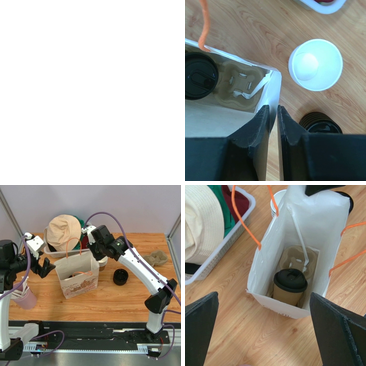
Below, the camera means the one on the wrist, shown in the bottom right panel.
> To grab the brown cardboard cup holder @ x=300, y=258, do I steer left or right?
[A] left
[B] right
B
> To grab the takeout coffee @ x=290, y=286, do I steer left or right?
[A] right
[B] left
A
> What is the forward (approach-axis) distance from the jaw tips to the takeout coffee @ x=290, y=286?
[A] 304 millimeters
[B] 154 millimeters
B
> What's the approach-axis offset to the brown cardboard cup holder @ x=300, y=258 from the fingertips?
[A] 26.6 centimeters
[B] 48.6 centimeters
A
